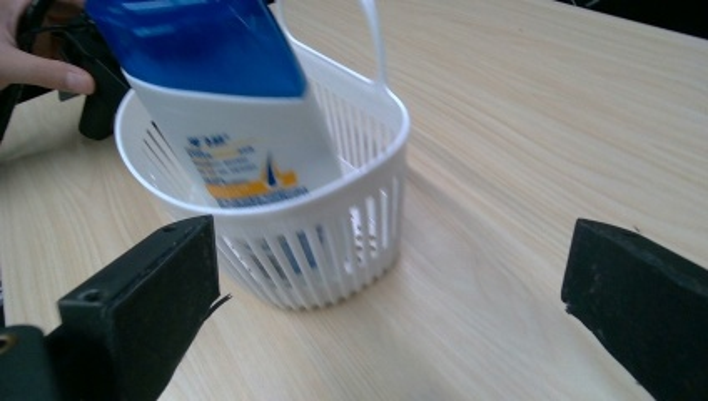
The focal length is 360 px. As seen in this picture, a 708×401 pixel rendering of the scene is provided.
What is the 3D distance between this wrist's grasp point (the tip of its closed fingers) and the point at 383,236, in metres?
0.07

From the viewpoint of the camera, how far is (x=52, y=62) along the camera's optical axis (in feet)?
0.85

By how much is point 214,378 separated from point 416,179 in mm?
182

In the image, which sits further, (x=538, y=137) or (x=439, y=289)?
(x=538, y=137)

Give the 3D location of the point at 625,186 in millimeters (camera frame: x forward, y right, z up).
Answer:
(246, 185, 9)

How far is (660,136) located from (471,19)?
243 millimetres

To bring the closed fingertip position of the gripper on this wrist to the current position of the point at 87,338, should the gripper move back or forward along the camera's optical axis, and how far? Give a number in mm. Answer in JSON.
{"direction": "back", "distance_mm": 57}

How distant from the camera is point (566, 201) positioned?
0.24 metres

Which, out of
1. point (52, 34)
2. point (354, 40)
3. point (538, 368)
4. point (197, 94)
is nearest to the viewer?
point (197, 94)

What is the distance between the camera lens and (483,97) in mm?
324

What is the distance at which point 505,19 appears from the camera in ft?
1.36

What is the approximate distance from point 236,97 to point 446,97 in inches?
9.58

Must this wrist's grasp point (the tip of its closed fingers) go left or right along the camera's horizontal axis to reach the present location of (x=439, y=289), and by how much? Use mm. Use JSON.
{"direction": "right", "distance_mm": 42}

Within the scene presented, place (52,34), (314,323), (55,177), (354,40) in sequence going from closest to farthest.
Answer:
(314,323) → (52,34) → (55,177) → (354,40)

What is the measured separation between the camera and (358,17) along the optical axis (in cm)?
46.0

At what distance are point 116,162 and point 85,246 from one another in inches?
3.59

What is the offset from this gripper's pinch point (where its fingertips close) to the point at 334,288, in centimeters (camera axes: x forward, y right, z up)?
(8.1, -1.9, -4.0)

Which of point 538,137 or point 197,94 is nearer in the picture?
point 197,94

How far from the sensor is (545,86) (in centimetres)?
32.6

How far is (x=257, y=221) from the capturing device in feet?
0.45

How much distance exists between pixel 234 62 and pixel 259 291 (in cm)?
11.9

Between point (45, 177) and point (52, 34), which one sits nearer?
point (52, 34)

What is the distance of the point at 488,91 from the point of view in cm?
33.1

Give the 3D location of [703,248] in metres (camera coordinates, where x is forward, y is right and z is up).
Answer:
(0.212, 0.205, -0.028)

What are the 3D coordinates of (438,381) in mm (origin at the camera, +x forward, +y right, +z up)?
(181, 43, -91)

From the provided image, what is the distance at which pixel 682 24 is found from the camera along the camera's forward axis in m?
1.16

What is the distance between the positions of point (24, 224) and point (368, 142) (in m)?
0.28
